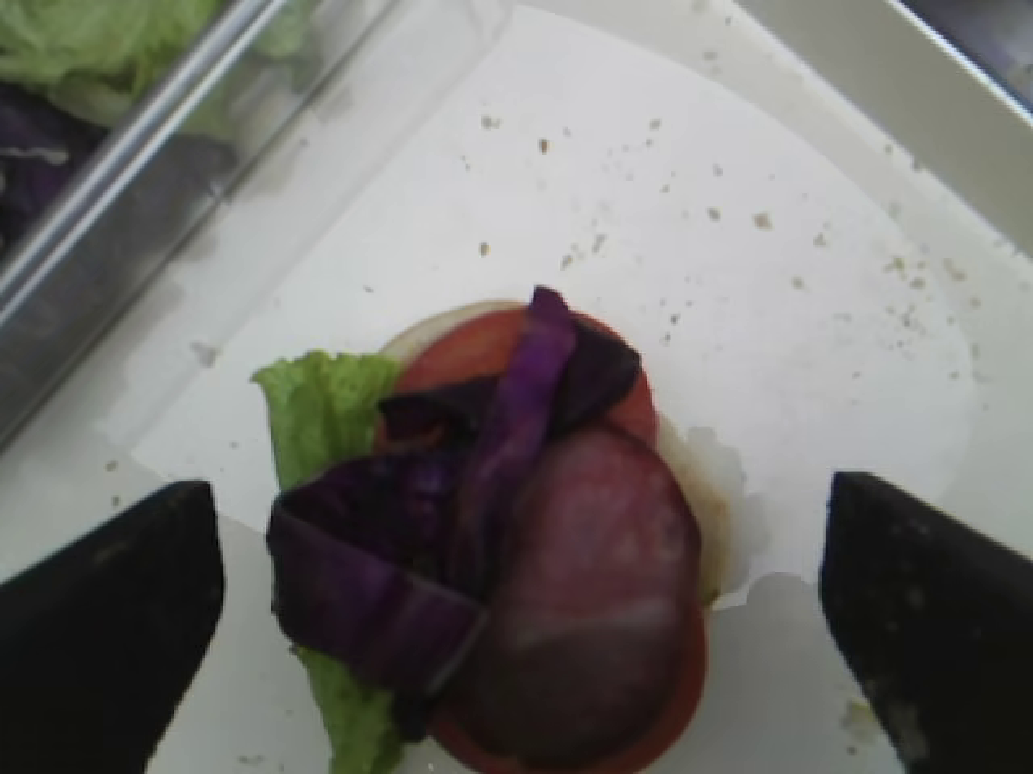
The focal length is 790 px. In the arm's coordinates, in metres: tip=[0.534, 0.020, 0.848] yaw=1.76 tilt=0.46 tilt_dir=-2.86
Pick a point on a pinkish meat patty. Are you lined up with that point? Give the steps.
Pinkish meat patty: pixel (589, 605)
Going straight down, the gripper lands at: (528, 513)
Offset right in the picture ≈ 0.010 m
Offset up in the picture ≈ -0.015 m
Picture right, in the arm's axes = (cos(yaw), sin(yaw)) = (cos(1.76), sin(1.76)) = (-0.188, 0.982)
Picture up, in the arm's axes = (-sin(yaw), cos(yaw)) = (-0.982, -0.188)
Move = offset right · picture right + offset up · picture up = 0.010 · (-0.188, 0.982) + (-0.015) · (-0.982, -0.188) = (0.013, 0.013) m
New position = tip + move = (0.534, 0.020) + (0.013, 0.013) = (0.547, 0.033) m
Length of the move = √(0.013² + 0.013²) = 0.018 m
Lined up (within 0.02 m)? 0.018 < 0.02, so yes
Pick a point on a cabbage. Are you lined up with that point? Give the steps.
Cabbage: pixel (438, 516)
Going straight down, the gripper lands at: (528, 513)
Offset right in the picture ≈ -0.015 m
Offset up in the picture ≈ 0.001 m
Picture right, in the arm's axes = (cos(yaw), sin(yaw)) = (cos(1.76), sin(1.76)) = (-0.188, 0.982)
Picture up, in the arm's axes = (-sin(yaw), cos(yaw)) = (-0.982, -0.188)
Move = offset right · picture right + offset up · picture up = -0.015 · (-0.188, 0.982) + 0.001 · (-0.982, -0.188) = (0.002, -0.015) m
New position = tip + move = (0.534, 0.020) + (0.002, -0.015) = (0.536, 0.005) m
Length of the move = √(0.002² + (-0.015)²) = 0.015 m
Lined up (within 0.02 m)? 0.015 < 0.02, so yes
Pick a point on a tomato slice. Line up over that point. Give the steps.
Tomato slice: pixel (622, 411)
Going straight down, the gripper lands at: (528, 513)
Offset right in the picture ≈ 0.018 m
Offset up in the picture ≈ 0.019 m
Picture right, in the arm's axes = (cos(yaw), sin(yaw)) = (cos(1.76), sin(1.76)) = (-0.188, 0.982)
Picture up, in the arm's axes = (-sin(yaw), cos(yaw)) = (-0.982, -0.188)
Move = offset right · picture right + offset up · picture up = 0.018 · (-0.188, 0.982) + 0.019 · (-0.982, -0.188) = (-0.022, 0.014) m
New position = tip + move = (0.534, 0.020) + (-0.022, 0.014) = (0.512, 0.034) m
Length of the move = √((-0.022)² + 0.014²) = 0.026 m
Already lined up (within 0.02 m)? 0.026 ≥ 0.02, so no
